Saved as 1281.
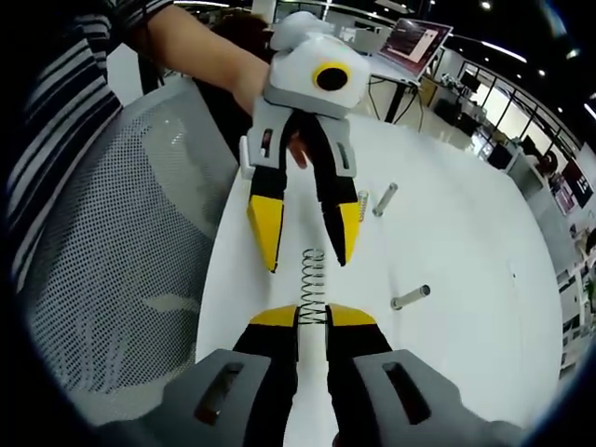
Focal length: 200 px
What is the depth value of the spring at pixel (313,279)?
~8.3 inches.
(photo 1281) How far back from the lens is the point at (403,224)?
~10.9 inches.
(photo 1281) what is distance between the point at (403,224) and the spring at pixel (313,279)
~6.6 inches.
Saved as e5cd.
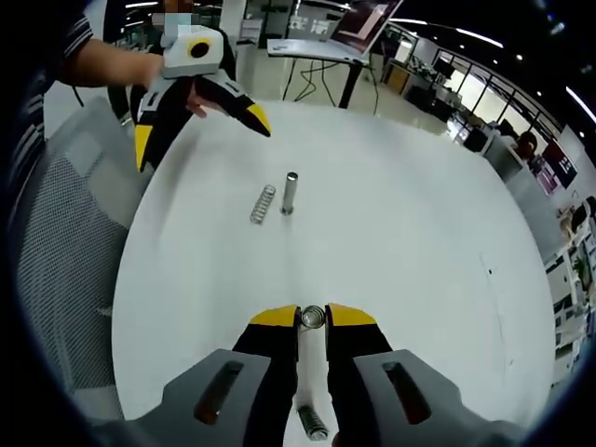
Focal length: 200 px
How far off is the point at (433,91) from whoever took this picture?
~124.2 inches.
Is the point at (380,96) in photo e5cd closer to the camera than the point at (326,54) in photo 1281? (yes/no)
No.
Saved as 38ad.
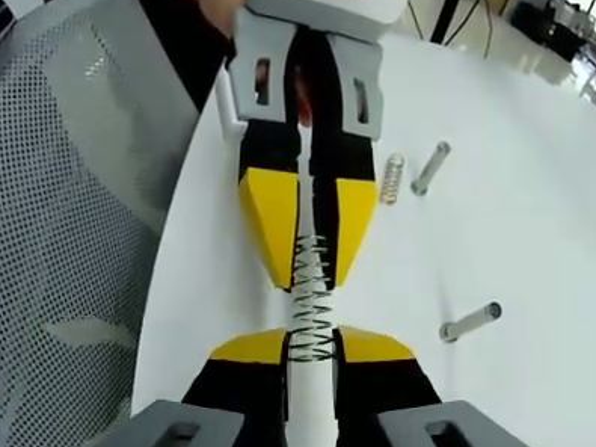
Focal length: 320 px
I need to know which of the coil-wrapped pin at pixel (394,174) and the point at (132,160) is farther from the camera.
The coil-wrapped pin at pixel (394,174).
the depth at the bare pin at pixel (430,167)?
~10.1 inches.
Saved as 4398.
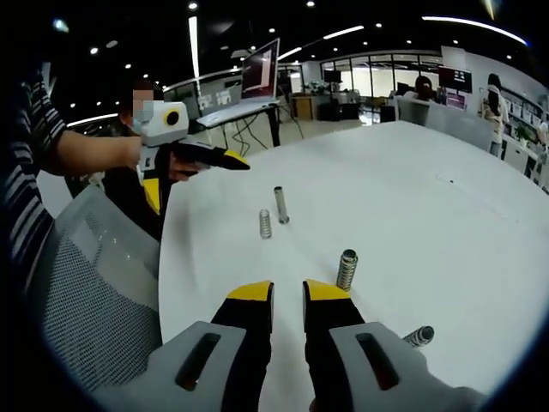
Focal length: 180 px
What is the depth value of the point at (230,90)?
~177.6 inches.
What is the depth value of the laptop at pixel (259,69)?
~22.8 inches.
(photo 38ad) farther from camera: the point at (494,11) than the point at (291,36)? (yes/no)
Yes.
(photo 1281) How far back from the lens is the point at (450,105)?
~120.6 inches.
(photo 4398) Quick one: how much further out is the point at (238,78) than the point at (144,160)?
~167.1 inches.
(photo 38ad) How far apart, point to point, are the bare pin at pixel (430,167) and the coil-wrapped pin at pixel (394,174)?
~1.5 inches.
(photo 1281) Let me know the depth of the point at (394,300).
~8.1 inches.
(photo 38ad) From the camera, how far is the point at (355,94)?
~5.7 inches.
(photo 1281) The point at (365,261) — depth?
~9.1 inches.
